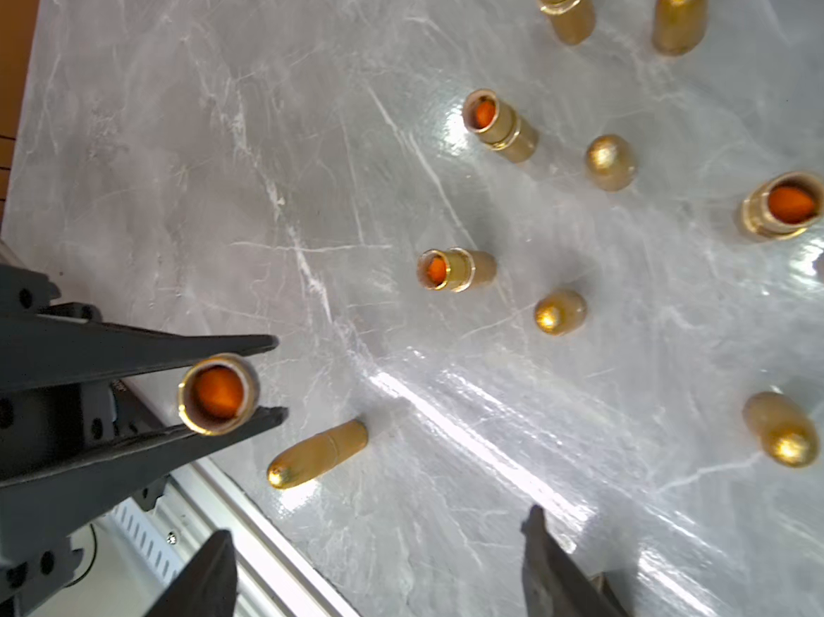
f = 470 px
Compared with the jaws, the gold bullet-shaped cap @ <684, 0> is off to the right.
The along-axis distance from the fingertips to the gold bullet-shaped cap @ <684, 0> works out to 135 mm.
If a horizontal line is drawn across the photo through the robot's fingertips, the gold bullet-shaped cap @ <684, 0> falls above it.
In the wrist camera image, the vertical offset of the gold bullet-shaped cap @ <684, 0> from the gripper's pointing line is 97 mm up.
